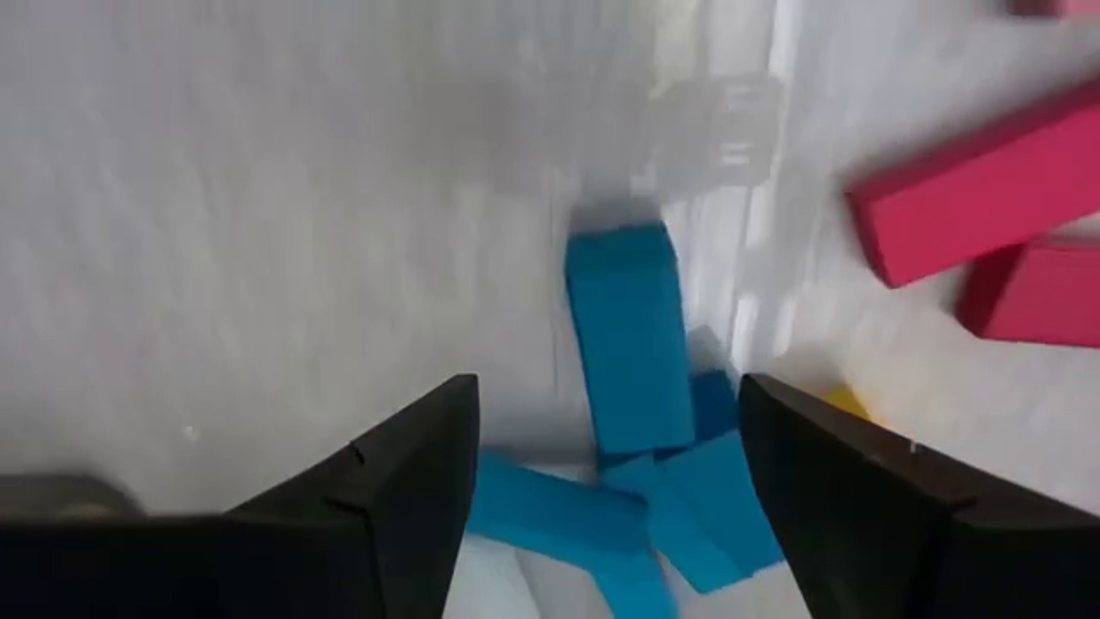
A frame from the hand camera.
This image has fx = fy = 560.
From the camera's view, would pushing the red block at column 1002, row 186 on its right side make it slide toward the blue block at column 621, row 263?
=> yes
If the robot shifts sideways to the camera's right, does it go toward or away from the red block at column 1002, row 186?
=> toward
